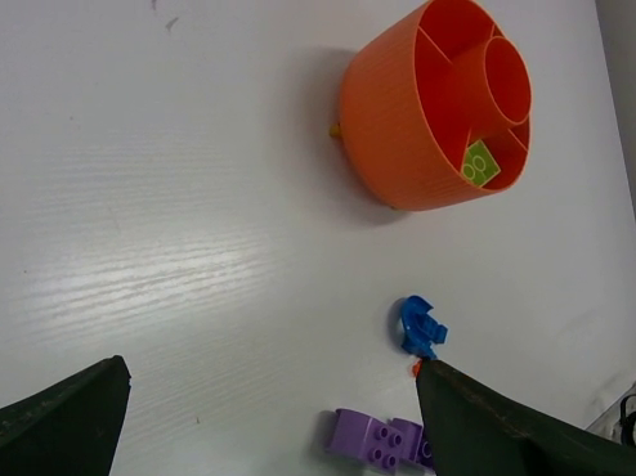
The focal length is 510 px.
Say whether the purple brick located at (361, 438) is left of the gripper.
No.
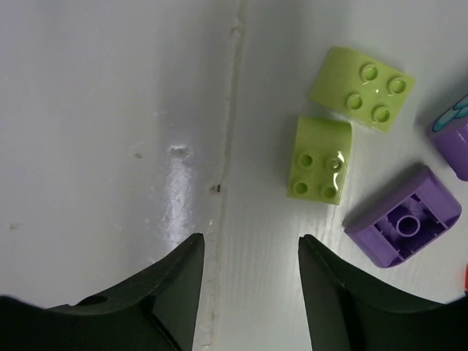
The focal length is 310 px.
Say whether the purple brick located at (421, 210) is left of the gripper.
No.
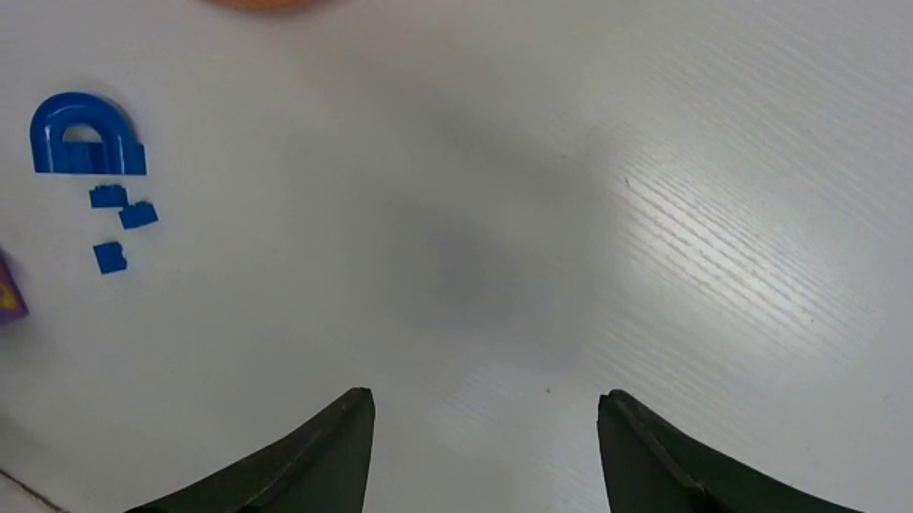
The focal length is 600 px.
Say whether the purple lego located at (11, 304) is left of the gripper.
Yes.
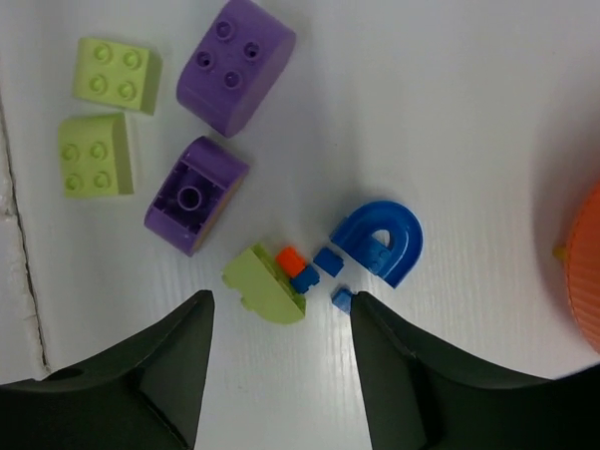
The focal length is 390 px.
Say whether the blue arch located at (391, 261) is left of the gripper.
No.
